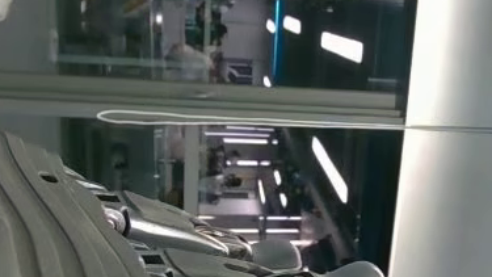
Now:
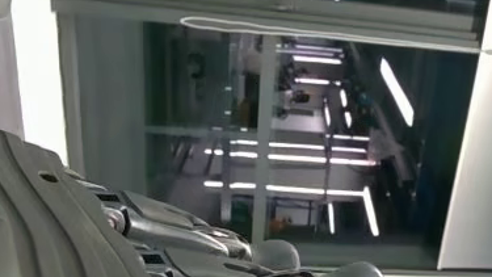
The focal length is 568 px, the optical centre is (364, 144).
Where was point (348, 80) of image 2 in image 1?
[281, 161]
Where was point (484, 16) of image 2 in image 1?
[406, 93]
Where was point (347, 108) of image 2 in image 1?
[281, 188]
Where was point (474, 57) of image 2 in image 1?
[399, 133]
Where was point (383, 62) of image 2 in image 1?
[315, 141]
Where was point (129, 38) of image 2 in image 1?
[47, 133]
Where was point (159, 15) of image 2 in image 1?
[78, 109]
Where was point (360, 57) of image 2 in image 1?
[291, 137]
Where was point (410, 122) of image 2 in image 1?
[344, 199]
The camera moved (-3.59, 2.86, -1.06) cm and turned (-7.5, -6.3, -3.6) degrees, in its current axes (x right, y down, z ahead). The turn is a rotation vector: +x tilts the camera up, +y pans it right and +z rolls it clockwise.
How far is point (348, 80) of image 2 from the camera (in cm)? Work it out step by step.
Same point in image 1: (281, 161)
Lens distortion: small
With the camera's turn undone = (281, 161) rotated by (7.5, 6.3, 3.6) degrees = (345, 83)
Shift in x = 345 − 348 = -3 px, too small to triangulate
Estimated depth ≈ 353.8 cm
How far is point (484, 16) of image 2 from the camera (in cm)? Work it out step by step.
Same point in image 1: (406, 93)
Lens distortion: small
With the camera's turn undone = (406, 93) rotated by (7.5, 6.3, 3.6) degrees = (477, 20)
Shift in x = 477 − 484 = -7 px, too small to triangulate
Estimated depth ≈ 329.8 cm
